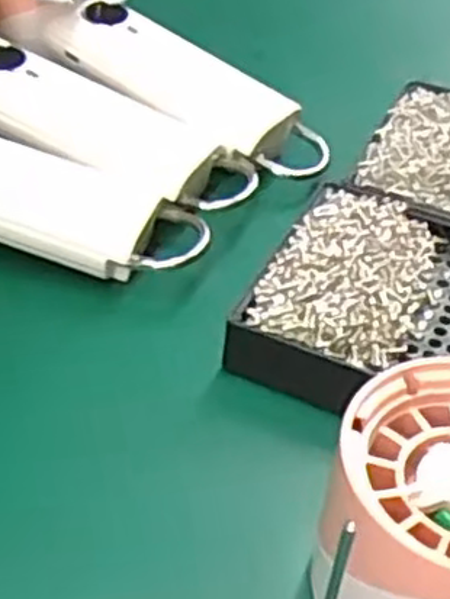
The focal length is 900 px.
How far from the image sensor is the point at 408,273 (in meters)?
0.32

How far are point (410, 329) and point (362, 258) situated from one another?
29mm

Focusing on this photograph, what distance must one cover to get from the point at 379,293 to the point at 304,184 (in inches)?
3.38

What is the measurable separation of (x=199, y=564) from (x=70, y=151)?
16.6 cm

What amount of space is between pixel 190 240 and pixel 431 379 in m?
0.14

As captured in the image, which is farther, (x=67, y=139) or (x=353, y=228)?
(x=67, y=139)

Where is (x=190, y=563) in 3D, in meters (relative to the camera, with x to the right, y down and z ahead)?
(-0.011, 0.086, 0.293)

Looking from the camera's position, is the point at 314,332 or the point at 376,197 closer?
the point at 314,332

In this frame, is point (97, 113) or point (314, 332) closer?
point (314, 332)

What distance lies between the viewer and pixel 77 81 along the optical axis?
376 millimetres

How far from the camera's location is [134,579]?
0.949 ft

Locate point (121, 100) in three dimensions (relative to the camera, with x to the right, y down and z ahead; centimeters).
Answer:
(-4.3, -8.3, 37.5)

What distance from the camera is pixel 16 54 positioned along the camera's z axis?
1.243 feet

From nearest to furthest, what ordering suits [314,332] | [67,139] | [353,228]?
[314,332]
[353,228]
[67,139]

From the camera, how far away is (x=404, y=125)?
376 mm

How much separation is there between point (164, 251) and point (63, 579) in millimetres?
130

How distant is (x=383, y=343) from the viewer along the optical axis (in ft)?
0.96

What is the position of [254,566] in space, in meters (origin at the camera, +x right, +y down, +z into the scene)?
(0.010, 0.087, 0.296)

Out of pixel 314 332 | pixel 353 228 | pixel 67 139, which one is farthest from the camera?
pixel 67 139

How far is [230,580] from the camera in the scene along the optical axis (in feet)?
0.96

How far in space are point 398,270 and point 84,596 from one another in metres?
0.15

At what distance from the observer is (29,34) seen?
0.41 m

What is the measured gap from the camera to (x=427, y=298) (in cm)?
31.4
